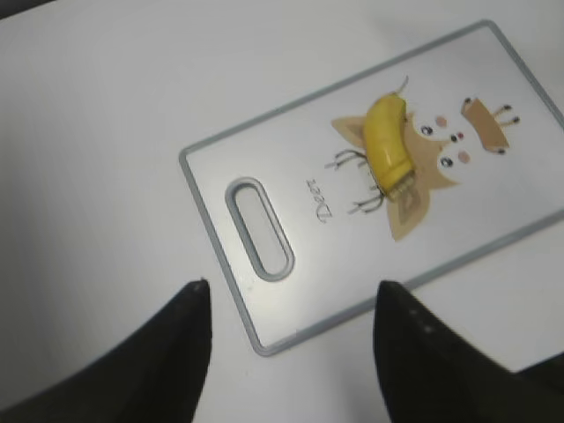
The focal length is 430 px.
[request] How far away does the banana sit from the point where this was shot? Answer in a sentence.
[reply] I'd estimate 39.3 centimetres.
[request] Does the banana lie on the left-hand or right-hand side of the gripper? Tell me briefly.
[reply] Looks like right.
